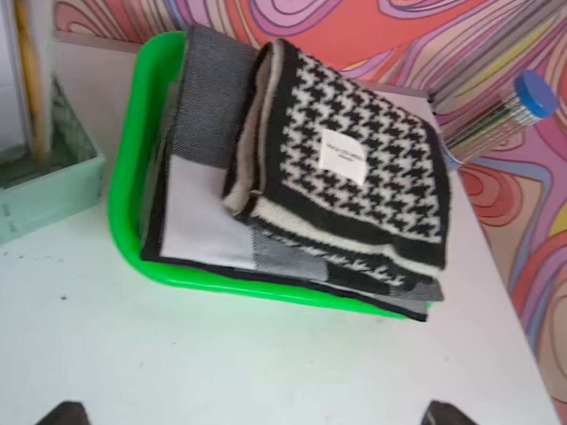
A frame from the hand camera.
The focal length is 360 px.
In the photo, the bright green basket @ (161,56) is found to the left of the gripper.
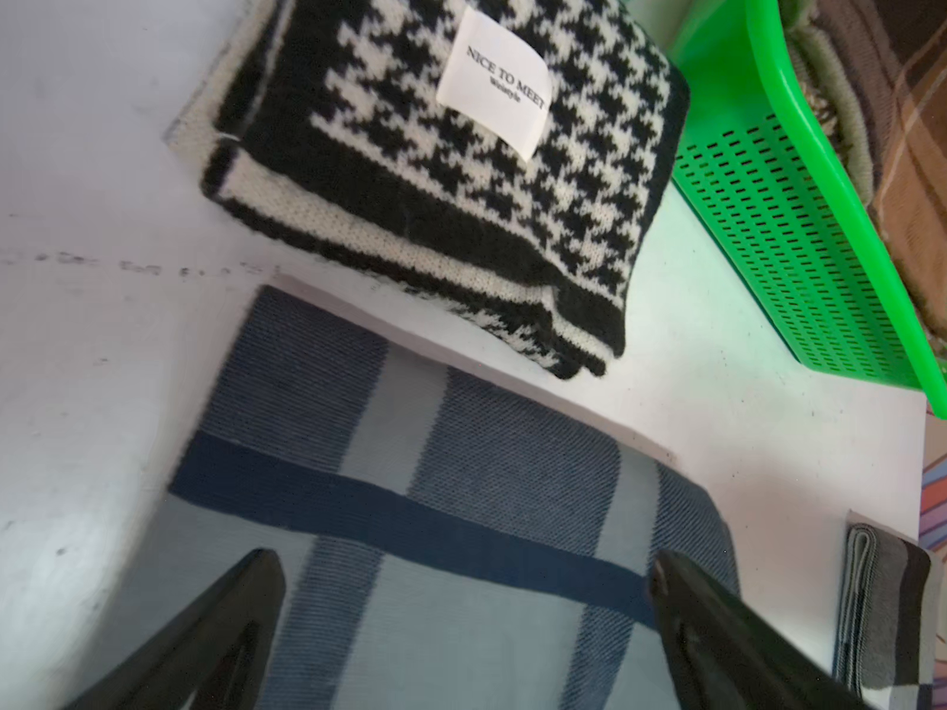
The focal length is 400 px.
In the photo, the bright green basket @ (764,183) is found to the right of the gripper.
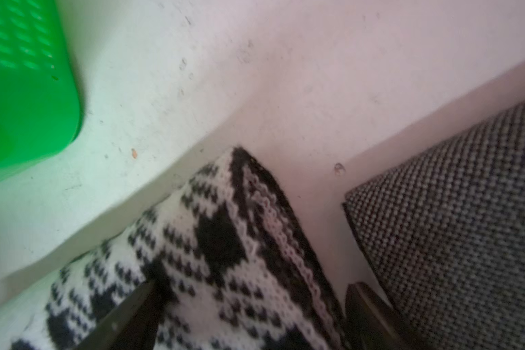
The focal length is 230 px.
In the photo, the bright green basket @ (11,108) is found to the left of the gripper.
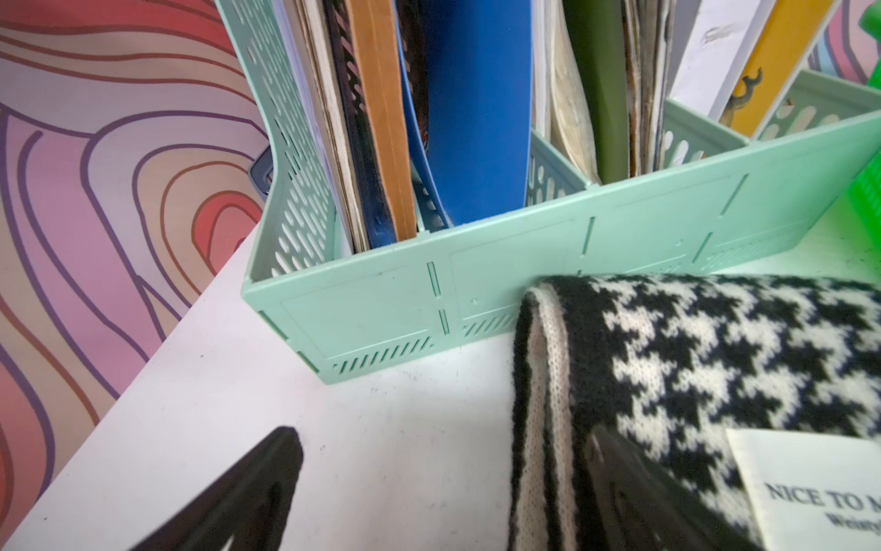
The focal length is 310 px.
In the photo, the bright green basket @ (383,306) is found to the left of the gripper.
